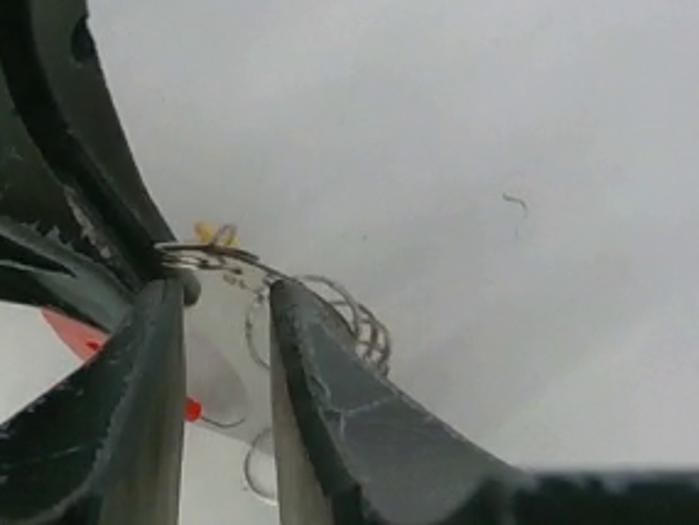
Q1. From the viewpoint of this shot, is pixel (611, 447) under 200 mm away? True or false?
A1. false

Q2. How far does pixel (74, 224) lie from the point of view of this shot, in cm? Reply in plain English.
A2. Pixel (74, 224) sits 16.5 cm from the camera.

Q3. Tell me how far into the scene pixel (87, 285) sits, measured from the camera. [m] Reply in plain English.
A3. Looking through the camera, pixel (87, 285) is about 0.178 m away.

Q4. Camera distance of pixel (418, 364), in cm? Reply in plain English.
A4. From the viewpoint of this photo, pixel (418, 364) is 32.7 cm away.

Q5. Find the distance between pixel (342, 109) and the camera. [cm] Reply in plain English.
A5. In this image, the depth of pixel (342, 109) is roughly 34.2 cm.

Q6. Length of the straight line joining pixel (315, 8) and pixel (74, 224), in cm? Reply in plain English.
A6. Straight-line distance, pixel (315, 8) to pixel (74, 224): 20.7 cm.

